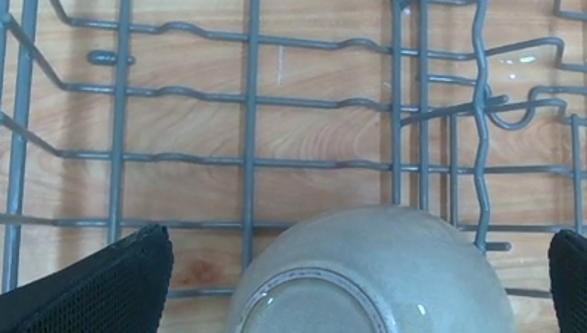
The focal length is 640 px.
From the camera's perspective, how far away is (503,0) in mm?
327

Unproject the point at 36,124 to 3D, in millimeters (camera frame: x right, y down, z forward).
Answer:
(-109, -18, 284)

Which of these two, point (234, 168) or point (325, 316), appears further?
point (234, 168)

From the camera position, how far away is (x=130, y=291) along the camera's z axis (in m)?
0.128

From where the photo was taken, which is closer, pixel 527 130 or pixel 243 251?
pixel 243 251

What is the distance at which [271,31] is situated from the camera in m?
0.305

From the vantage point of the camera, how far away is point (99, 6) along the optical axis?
0.293 metres

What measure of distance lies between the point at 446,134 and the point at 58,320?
247 millimetres

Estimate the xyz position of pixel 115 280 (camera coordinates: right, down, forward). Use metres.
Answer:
(-0.032, 0.021, 0.120)

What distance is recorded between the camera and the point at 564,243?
0.134 meters

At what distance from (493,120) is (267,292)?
16.6 centimetres

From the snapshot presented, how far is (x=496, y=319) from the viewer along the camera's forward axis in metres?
0.220

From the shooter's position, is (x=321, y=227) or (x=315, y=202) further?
(x=315, y=202)

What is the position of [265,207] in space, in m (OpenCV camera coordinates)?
(-0.012, 0.019, 0.297)

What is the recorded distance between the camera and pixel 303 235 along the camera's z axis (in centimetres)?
22.8

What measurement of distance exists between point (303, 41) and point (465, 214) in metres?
0.117

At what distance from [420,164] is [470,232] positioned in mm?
43

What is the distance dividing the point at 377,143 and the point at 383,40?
0.052 m

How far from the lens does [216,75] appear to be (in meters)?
0.299

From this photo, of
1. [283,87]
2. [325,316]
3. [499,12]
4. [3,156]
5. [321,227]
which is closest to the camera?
[325,316]

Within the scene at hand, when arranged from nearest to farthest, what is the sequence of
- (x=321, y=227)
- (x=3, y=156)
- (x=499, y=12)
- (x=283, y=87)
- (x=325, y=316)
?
(x=325, y=316)
(x=321, y=227)
(x=3, y=156)
(x=283, y=87)
(x=499, y=12)

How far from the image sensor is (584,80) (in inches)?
13.05

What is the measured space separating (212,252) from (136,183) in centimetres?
4.5
